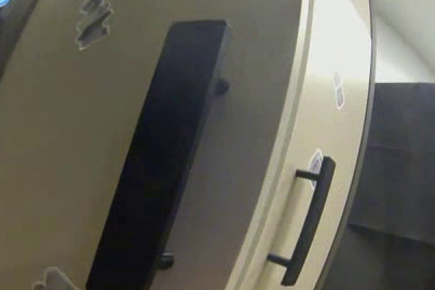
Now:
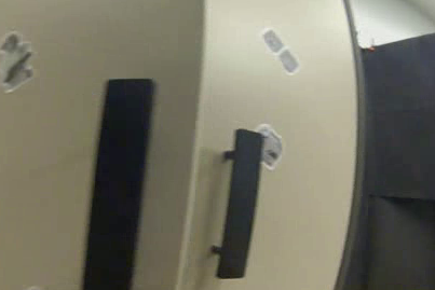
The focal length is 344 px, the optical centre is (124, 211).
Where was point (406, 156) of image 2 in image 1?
[372, 190]
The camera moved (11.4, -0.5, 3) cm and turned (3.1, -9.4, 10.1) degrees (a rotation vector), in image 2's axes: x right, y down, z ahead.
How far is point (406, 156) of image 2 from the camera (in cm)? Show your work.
Match in image 1: (372, 190)
Lens distortion: too large to triangulate
Estimated depth ≈ 91.5 cm
